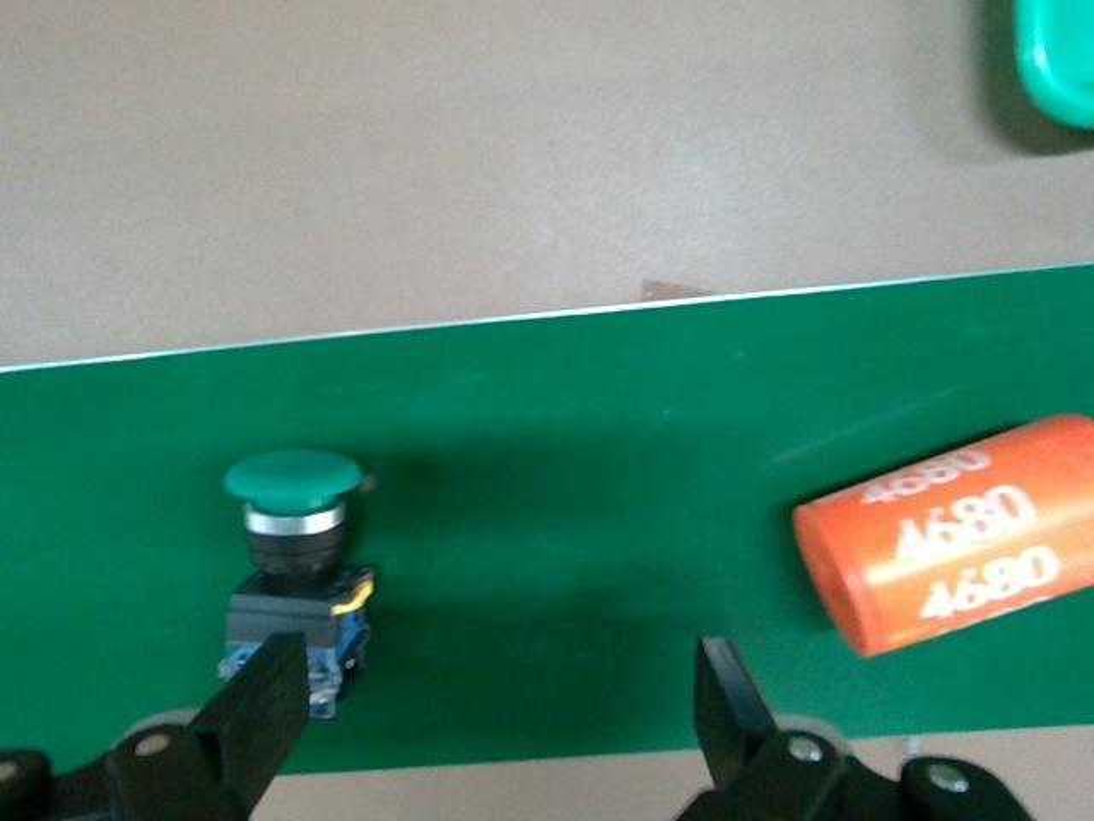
Tell me the distance from the viewpoint to the green-capped button at (286, 483). A rough figure will do. approx. 8 in
